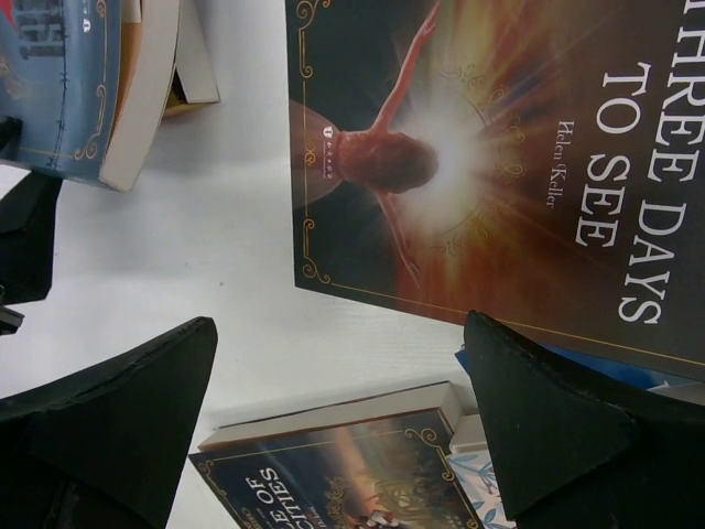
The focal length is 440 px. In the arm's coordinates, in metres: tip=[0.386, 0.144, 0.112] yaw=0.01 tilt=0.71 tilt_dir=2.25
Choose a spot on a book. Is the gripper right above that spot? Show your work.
Book: pixel (496, 153)
Going straight down, the gripper lands at: (409, 268)
Error right in the image ≈ 0.035 m
Error up in the image ≈ 0.053 m
Image right, in the arm's axes = (cos(yaw), sin(yaw)) = (cos(0.01), sin(0.01)) = (1.000, 0.010)
Image up, in the arm's axes = (-sin(yaw), cos(yaw)) = (-0.010, 1.000)
Move = error right · image right + error up · image up = 0.035 · (1.000, 0.010) + 0.053 · (-0.010, 1.000) = (0.034, 0.053) m
New position = tip + move = (0.386, 0.144) + (0.034, 0.053) = (0.420, 0.197) m
Length of the move = √(0.034² + 0.053²) = 0.063 m
Lined up (within 0.02 m)? 0.063 ≥ 0.02, so no
